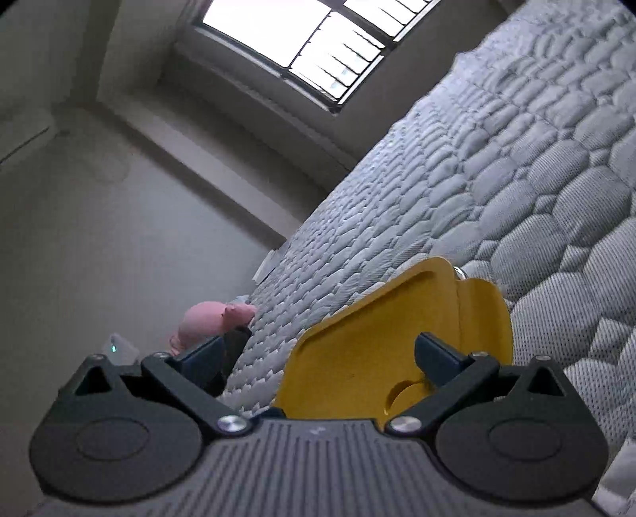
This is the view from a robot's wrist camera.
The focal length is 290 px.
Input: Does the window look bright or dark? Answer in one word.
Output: bright
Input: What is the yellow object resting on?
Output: a quilted mattress
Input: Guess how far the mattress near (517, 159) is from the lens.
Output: around 26.2 cm
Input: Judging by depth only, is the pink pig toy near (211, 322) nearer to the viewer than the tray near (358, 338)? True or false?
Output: false
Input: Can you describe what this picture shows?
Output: A tilted view past a dark gripper shows a yellow tray-like object on a light quilted mattress, with a pink pig-like toy nearby and a barred window beyond.
